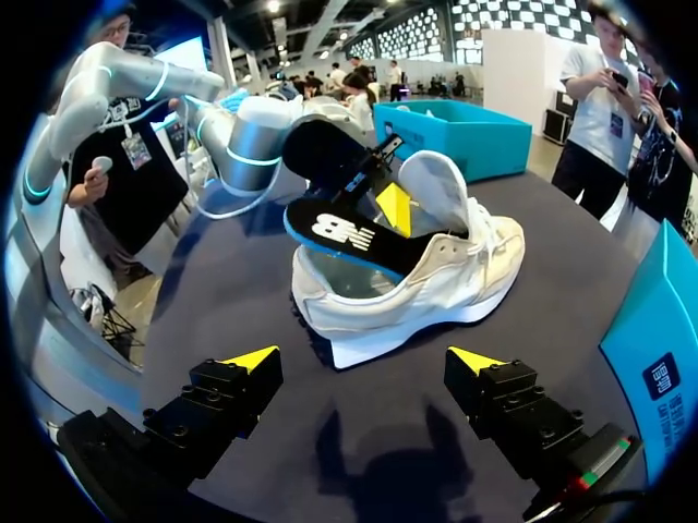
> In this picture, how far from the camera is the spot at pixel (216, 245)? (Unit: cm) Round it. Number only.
40
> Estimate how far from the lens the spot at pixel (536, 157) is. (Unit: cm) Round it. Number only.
246
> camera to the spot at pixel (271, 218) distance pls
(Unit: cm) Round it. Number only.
43
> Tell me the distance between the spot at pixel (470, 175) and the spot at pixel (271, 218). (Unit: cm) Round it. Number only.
44
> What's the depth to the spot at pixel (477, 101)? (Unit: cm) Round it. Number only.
433
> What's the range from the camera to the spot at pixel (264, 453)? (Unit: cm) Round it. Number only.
16
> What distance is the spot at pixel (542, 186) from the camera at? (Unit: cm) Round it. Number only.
42
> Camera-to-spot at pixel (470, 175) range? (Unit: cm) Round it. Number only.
44
